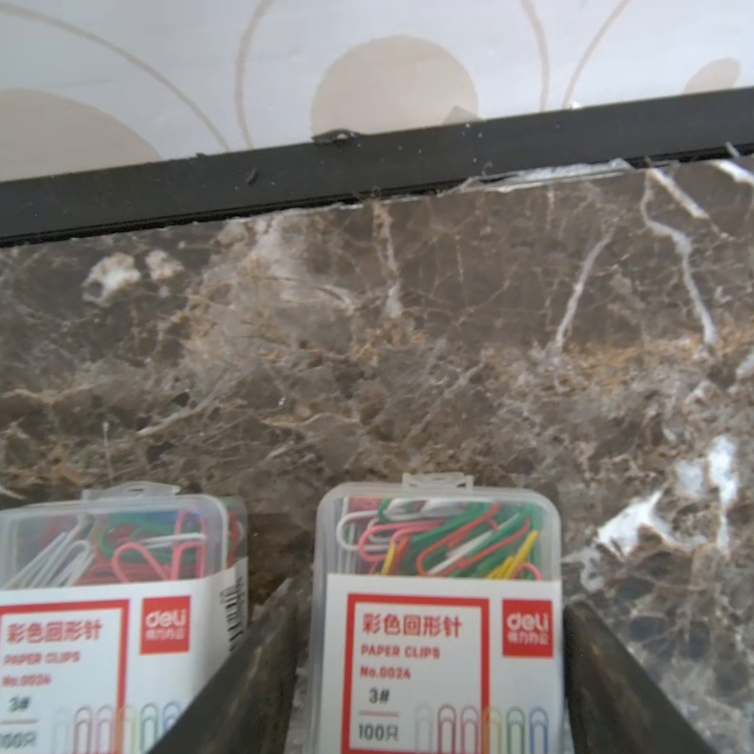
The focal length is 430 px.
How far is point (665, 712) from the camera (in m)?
0.065
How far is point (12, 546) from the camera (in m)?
0.092
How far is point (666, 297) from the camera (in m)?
0.121
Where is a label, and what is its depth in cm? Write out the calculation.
Location: (442, 671)
Edge pixels: (321, 671), (561, 674)
Span in the image = sqrt((561 - 321)^2 + (674 - 671)^2) = 240 px
Actual span: about 4.7 cm
Depth = focal length * actual span / span in the image = 430 * 4.7 / 240 = 8.4 cm
